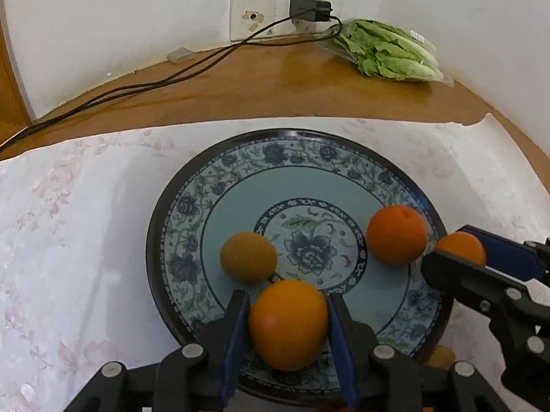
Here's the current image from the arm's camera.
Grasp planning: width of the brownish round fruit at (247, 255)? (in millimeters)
26 mm
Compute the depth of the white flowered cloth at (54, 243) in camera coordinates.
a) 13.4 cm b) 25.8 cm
a
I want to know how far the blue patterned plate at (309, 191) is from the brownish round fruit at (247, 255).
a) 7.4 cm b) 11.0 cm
a
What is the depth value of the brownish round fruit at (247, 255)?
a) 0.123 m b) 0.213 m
a
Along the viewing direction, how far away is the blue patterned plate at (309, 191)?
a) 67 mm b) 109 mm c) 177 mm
c
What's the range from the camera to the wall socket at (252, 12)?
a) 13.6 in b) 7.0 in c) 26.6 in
a
